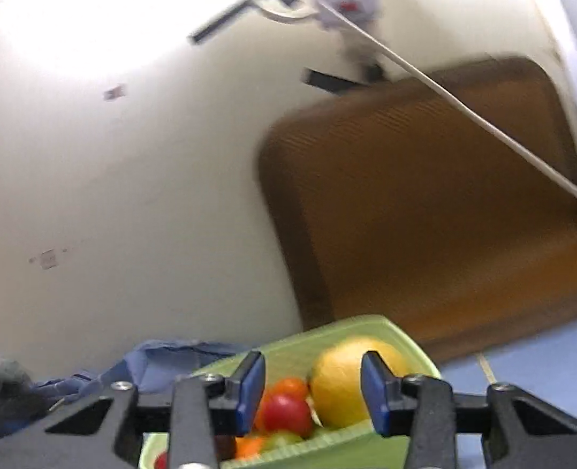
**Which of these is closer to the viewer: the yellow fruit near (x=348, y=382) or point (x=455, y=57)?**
The yellow fruit near (x=348, y=382).

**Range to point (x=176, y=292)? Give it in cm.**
48.3 centimetres.

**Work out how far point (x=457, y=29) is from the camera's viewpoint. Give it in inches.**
15.7 inches.

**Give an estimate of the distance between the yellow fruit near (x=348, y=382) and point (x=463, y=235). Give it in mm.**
268 millimetres.

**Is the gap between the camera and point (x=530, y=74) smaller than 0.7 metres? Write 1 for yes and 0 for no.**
1

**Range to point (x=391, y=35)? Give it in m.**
0.412 metres.

